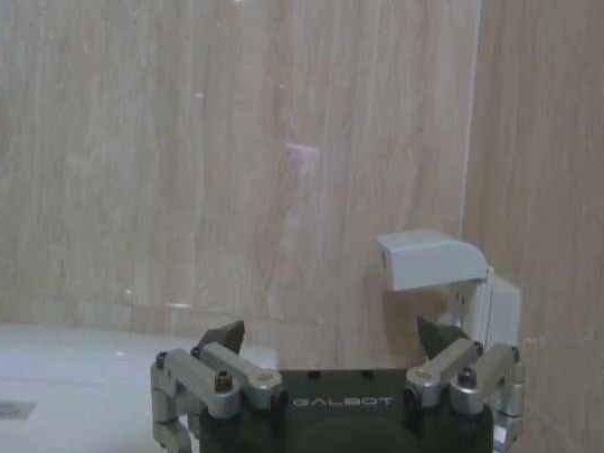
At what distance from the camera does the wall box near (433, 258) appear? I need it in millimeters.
393 millimeters

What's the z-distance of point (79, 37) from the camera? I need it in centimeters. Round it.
51 centimeters

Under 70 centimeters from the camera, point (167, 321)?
Yes

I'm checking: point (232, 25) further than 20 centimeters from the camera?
Yes

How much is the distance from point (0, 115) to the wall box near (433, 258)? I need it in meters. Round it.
0.58 meters

